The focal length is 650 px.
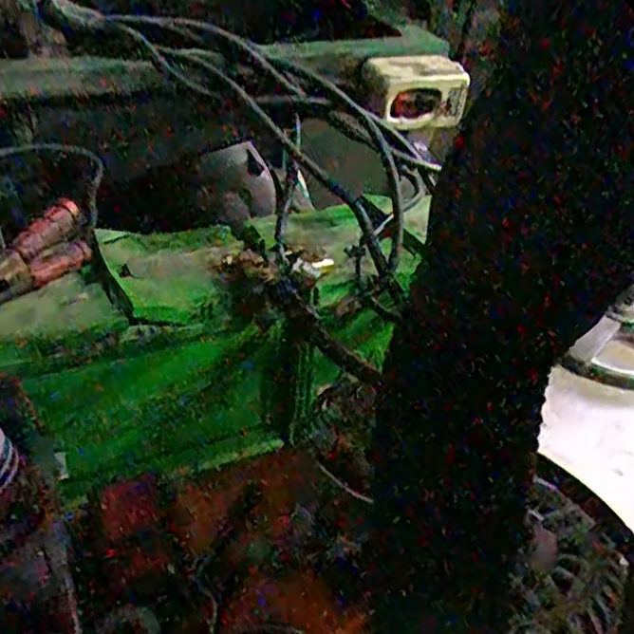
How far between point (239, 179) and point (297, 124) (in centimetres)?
19.7

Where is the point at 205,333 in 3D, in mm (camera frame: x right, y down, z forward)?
(-98, 15, 573)

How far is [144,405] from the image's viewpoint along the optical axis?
0.562m

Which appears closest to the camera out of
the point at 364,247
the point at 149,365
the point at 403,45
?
the point at 149,365

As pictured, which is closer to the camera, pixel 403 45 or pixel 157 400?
pixel 157 400

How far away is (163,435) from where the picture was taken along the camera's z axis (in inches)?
22.24

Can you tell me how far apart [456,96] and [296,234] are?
21.8cm

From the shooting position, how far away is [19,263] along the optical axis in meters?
0.545

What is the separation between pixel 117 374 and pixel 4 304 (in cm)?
11.0

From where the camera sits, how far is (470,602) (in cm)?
49.7

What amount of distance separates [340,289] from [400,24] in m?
0.342

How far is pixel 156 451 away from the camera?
1.810 feet

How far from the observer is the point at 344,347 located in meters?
0.618

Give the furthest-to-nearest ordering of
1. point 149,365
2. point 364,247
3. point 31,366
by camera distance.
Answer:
point 364,247 > point 149,365 > point 31,366

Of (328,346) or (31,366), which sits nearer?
(31,366)

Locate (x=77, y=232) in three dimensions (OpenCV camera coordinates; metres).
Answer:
(-0.216, -0.077, 0.586)

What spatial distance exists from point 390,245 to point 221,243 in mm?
172

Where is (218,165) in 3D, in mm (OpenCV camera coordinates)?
(-114, -175, 754)

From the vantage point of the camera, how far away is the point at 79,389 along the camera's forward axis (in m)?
0.532

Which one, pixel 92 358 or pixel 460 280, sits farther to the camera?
pixel 460 280

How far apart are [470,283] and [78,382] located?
359 millimetres

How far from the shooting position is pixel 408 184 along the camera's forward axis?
0.690m

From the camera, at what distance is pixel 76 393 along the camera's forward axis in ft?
1.742
